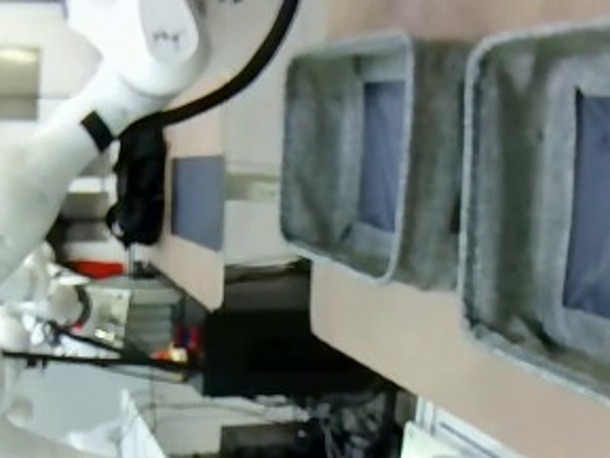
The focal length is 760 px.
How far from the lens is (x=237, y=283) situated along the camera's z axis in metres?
2.118

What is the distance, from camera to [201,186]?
2.082m

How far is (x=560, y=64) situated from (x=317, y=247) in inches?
15.32

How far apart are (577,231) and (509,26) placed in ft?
0.642

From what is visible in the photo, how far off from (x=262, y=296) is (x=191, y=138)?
19.69 inches

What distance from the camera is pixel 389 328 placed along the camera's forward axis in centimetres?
83.7

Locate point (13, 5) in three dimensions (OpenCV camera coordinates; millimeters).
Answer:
(-2289, -1881, 5827)

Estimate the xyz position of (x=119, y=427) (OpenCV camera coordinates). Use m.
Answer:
(-0.710, 0.753, 2.841)

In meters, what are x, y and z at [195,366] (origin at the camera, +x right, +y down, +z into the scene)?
(-0.275, 0.343, 1.915)

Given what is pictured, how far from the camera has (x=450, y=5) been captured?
0.727 meters

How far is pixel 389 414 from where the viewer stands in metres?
2.604

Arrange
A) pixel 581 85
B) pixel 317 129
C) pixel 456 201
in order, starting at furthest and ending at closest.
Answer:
pixel 317 129 > pixel 456 201 > pixel 581 85

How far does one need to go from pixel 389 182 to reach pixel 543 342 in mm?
317

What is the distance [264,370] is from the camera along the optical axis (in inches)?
77.21

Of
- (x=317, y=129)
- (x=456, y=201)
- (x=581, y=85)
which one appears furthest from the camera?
(x=317, y=129)

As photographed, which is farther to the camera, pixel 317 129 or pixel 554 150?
pixel 317 129

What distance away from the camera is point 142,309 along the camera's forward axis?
2354mm

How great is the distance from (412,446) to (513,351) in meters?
0.547

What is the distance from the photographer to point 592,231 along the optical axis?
21.26 inches

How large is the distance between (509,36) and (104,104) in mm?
398

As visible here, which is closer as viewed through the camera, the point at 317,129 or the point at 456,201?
the point at 456,201

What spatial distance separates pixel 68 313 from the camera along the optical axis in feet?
6.888
